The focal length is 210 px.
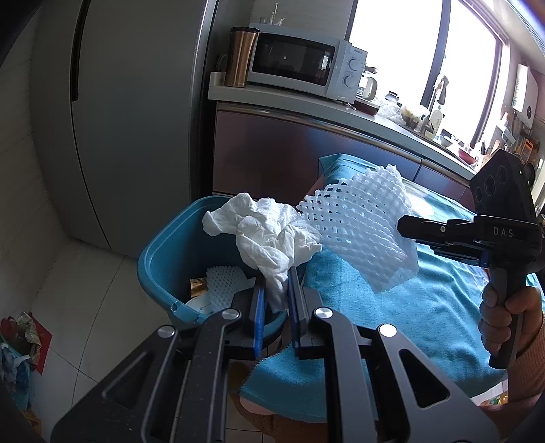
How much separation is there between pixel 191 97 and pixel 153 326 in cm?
84.7

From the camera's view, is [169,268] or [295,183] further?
[295,183]

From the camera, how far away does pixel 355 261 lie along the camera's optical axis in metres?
0.161

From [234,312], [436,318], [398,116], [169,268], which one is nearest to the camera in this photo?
[234,312]

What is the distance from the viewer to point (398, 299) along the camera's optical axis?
0.177m

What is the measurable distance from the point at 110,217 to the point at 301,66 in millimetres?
974

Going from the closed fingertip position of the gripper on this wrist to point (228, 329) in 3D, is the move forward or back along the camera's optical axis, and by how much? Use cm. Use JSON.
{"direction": "back", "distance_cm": 5.9}

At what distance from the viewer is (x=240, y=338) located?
0.229 feet

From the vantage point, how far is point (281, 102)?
532 millimetres

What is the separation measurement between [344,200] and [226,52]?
660mm

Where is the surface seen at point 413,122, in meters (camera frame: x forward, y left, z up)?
(0.918, -0.795, 0.560)

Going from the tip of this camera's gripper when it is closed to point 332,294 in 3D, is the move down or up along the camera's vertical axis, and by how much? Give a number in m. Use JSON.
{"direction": "down", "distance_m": 0.031}

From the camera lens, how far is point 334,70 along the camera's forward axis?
0.572 meters

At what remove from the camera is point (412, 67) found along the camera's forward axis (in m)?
0.858

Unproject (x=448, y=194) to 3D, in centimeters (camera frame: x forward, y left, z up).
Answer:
(67.9, -75.7, 11.3)

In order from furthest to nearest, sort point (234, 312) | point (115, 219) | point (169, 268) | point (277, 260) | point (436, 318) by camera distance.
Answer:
point (115, 219) → point (169, 268) → point (436, 318) → point (277, 260) → point (234, 312)

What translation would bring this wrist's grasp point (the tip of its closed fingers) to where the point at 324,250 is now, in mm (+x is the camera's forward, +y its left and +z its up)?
(96, -55, 2)

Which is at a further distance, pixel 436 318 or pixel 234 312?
pixel 436 318

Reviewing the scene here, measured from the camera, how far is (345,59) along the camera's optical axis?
54.6cm

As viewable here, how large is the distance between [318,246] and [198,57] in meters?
0.544

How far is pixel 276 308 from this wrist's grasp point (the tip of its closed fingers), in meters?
0.027

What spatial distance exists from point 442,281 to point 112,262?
125.3cm

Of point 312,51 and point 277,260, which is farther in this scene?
point 312,51

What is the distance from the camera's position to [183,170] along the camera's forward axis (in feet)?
1.898

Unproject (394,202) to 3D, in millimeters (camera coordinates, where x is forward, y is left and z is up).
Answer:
(167, -108, 16)

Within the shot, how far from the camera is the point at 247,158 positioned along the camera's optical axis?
2.143 ft

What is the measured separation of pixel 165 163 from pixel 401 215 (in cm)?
62.1
